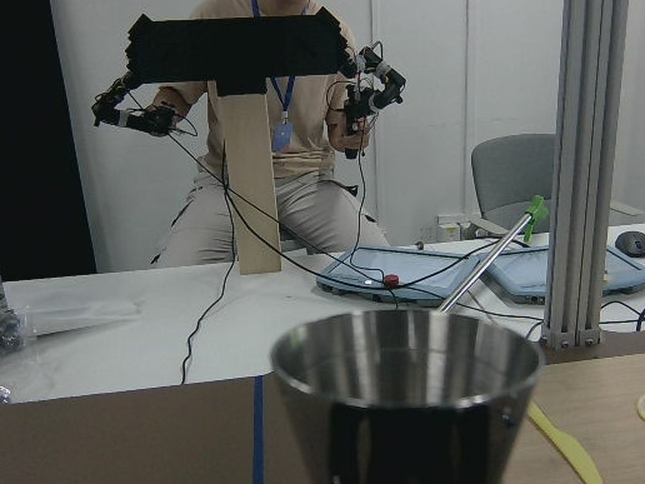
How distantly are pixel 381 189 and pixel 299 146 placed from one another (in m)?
1.038

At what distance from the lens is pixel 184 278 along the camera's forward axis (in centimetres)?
132.3

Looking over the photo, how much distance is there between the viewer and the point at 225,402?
670 millimetres

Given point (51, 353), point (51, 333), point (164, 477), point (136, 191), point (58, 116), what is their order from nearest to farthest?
point (164, 477), point (51, 353), point (51, 333), point (58, 116), point (136, 191)

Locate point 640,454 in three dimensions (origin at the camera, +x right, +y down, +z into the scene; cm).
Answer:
(28.7, 19.2, 51.5)

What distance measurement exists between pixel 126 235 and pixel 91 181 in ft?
0.878

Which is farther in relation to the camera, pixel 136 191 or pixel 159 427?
pixel 136 191

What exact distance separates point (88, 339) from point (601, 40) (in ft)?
3.088

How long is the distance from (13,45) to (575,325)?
2.233 m

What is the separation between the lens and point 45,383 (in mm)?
930

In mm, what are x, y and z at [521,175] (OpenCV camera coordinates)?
(730, -243, 2093)

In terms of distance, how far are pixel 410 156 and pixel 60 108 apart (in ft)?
4.792

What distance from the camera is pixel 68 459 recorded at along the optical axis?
0.596m

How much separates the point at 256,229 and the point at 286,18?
0.444 metres

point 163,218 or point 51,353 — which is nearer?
point 51,353

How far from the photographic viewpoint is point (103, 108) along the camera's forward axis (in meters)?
1.389

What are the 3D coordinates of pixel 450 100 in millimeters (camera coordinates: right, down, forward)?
(576, -635, 2576)

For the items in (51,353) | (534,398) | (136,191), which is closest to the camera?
(534,398)

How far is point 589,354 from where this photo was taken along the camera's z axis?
2.283ft

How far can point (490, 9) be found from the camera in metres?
2.476

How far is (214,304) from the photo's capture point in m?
1.172

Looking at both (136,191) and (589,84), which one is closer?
(589,84)

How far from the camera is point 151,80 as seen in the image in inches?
46.37
